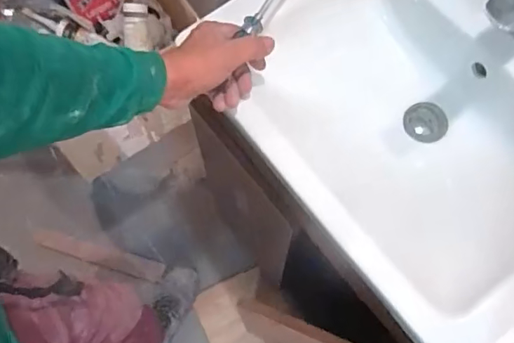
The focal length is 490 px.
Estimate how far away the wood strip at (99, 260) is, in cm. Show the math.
Opposite edges: (34, 234), (164, 274)
Real size ≈ 39.1 cm
Size in the image = √((164 − 34)² + (274 − 234)²) = 136 px
Distance from the camera = focal length × real size ÷ size in the image = 490 × 39.1 ÷ 136 = 140.9 cm
